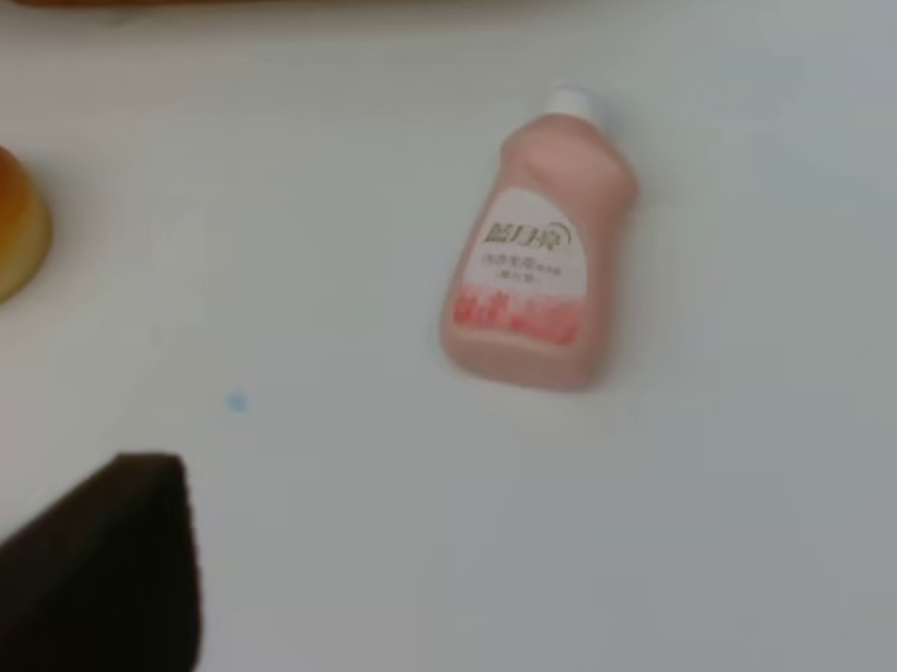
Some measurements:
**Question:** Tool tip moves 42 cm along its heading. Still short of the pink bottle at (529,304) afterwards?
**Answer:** No.

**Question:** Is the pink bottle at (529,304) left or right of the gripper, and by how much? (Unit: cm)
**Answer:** 2.1 cm to the left.

